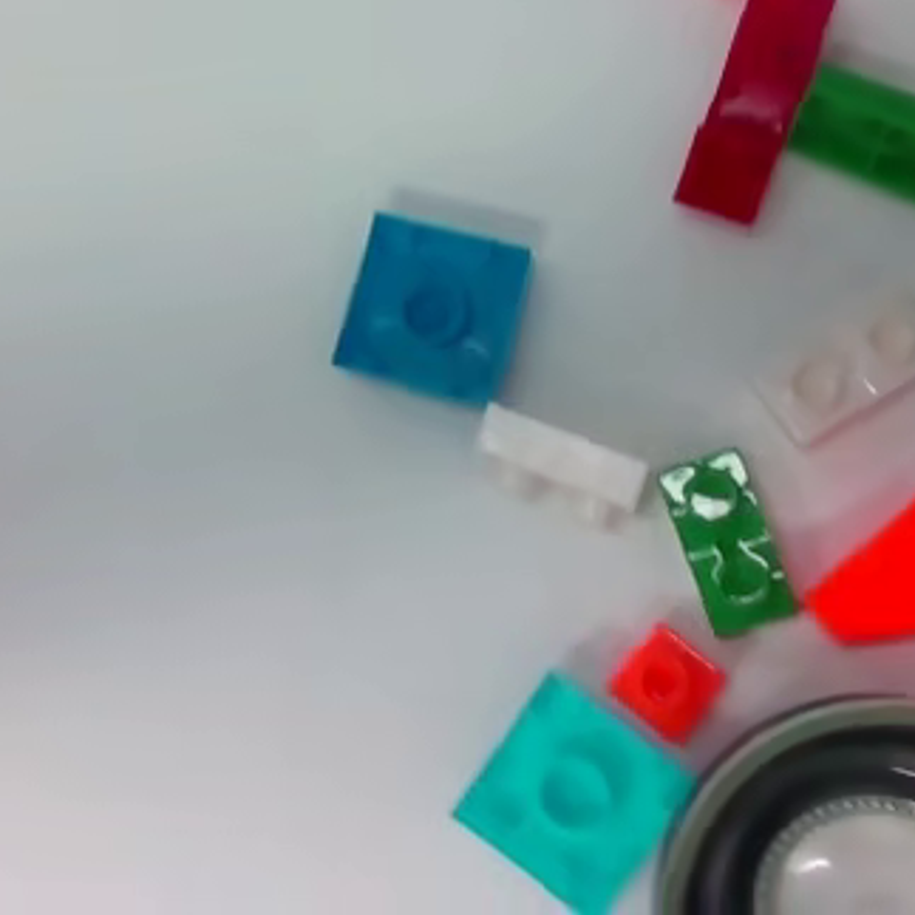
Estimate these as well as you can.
1. What would you say the width of the green block at 723,533 is? Report lengths in cm. Number only.
1.5
2. What would the green block at 723,533 measure tip to tip? Report lengths in cm. Number only.
3.0
